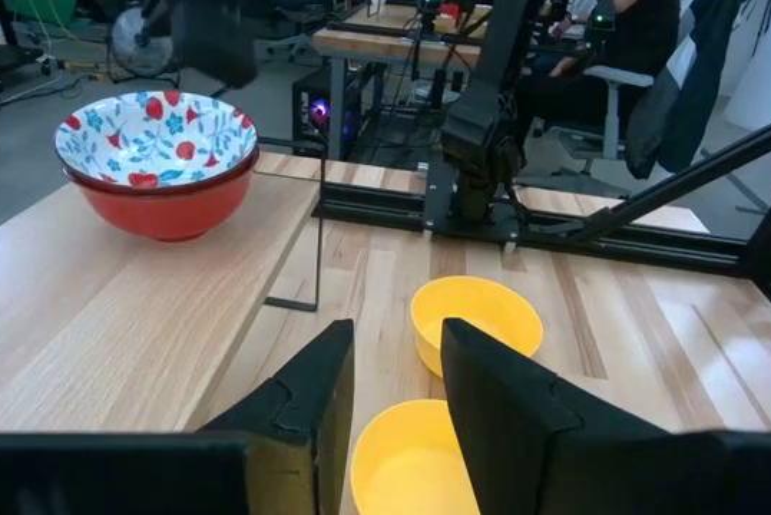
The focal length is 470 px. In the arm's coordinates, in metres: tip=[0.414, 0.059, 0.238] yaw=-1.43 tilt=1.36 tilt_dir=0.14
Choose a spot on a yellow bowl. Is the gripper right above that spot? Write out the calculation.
Yellow bowl: at (473, 299)
Going straight down, the gripper lands: below the image
Error right in the image ≈ 0.107 m
Error up in the image ≈ 0.299 m
Image right, in the arm's axes = (cos(yaw), sin(yaw)) = (cos(-1.43), sin(-1.43)) = (0.140, -0.990)
Image up, in the arm's axes = (-sin(yaw), cos(yaw)) = (0.990, 0.140)
Move = error right · image right + error up · image up = 0.107 · (0.140, -0.990) + 0.299 · (0.990, 0.140) = (0.311, -0.064) m
Goal = tip + move = (0.414, 0.059) + (0.311, -0.064) = (0.725, -0.005) m
Distance to move = √(0.311² + (-0.064)²) = 0.318 m
Lined up (within 0.02 m)? 0.318 ≥ 0.02, so no
